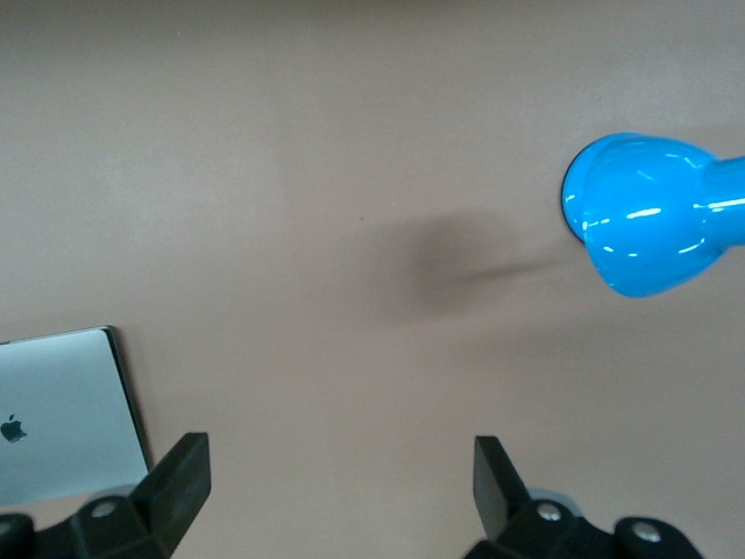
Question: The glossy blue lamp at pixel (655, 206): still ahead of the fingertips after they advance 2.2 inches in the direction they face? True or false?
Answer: True.

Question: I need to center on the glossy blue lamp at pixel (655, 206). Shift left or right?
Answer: Right.

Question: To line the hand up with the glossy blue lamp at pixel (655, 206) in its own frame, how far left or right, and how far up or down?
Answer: Right 7.6 inches and up 3.7 inches.

